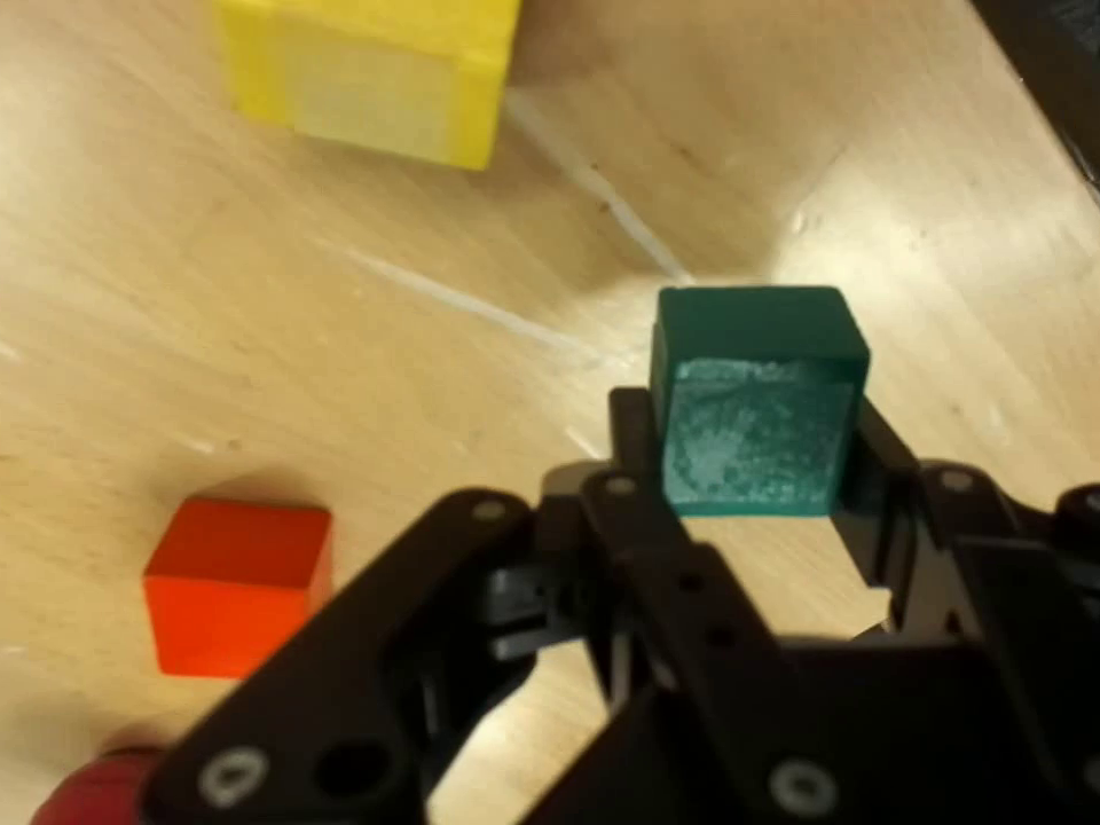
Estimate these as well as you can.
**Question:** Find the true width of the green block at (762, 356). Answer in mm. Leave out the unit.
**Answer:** 33

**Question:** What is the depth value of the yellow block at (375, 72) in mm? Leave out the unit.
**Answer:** 119

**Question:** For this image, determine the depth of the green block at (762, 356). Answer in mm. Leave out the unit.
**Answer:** 129

